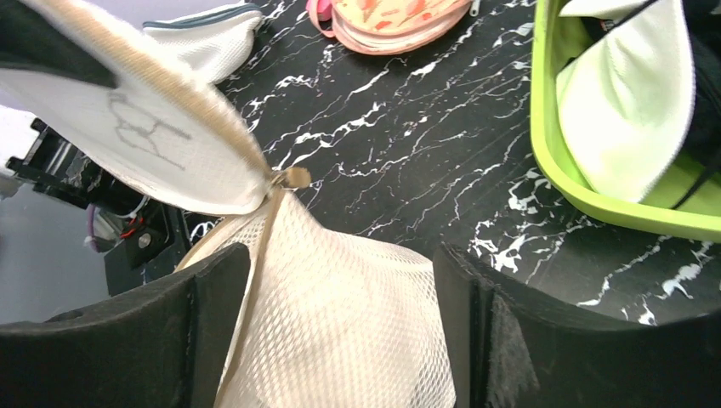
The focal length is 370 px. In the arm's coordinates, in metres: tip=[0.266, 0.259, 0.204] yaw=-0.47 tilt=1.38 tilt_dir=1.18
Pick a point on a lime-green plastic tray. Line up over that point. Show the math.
Lime-green plastic tray: pixel (692, 221)
Going straight down, the gripper lands at: (433, 325)
Gap right in the picture ≈ 0.163 m
Gap up in the picture ≈ 0.029 m
Picture right, in the arm's axes = (cos(yaw), sin(yaw)) = (cos(-0.47), sin(-0.47)) = (0.892, -0.453)
Picture up, in the arm's axes = (-sin(yaw), cos(yaw)) = (0.453, 0.892)
Move = gap right × picture right + gap up × picture up = 0.163 × (0.892, -0.453) + 0.029 × (0.453, 0.892) = (0.159, -0.048) m
New position = tip + move = (0.266, 0.259) + (0.159, -0.048) = (0.425, 0.211) m
Distance to move = √(0.159² + (-0.048)²) = 0.166 m
Lined up before the move (within 0.02 m)? 0.166 ≥ 0.02, so no
